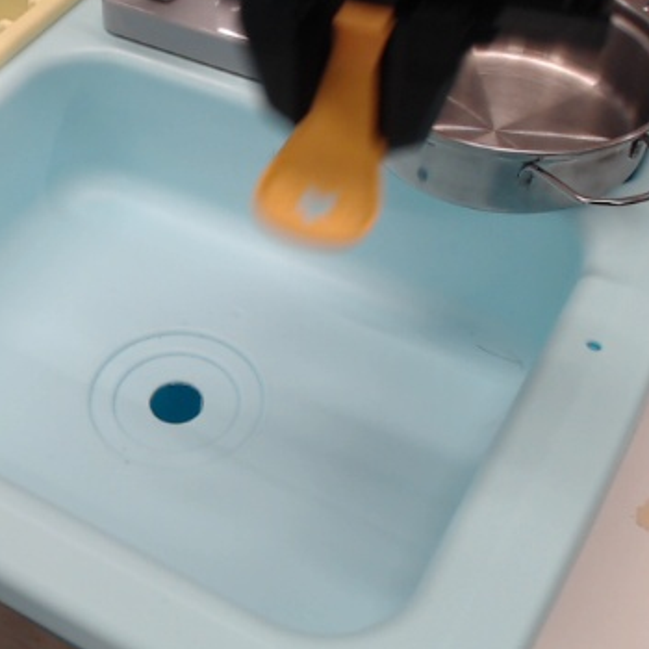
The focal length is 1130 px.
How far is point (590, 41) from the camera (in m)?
0.231
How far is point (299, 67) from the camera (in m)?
0.258
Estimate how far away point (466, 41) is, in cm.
23.3
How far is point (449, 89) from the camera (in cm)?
24.6
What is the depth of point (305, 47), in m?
0.258
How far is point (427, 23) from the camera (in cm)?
23.0
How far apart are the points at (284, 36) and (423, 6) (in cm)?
3.3
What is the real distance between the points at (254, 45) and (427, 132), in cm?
4.5
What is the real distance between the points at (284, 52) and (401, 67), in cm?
2.7
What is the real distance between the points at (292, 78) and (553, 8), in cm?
6.0
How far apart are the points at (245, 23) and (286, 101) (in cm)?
2.7
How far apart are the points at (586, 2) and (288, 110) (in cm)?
7.3
